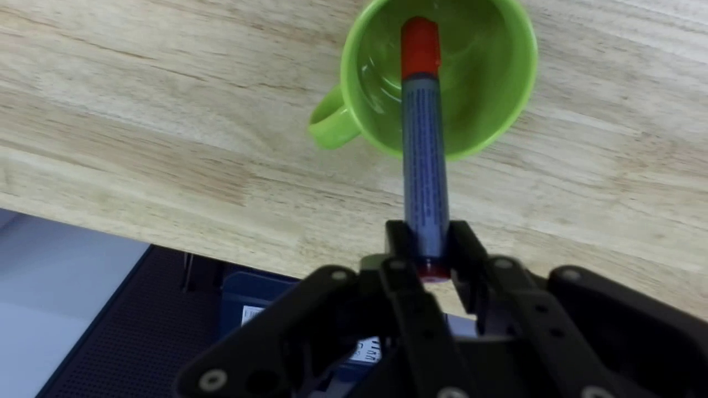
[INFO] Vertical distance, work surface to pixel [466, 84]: 24 millimeters.
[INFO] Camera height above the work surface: 277 millimeters.
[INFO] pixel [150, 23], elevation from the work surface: 0 millimeters.
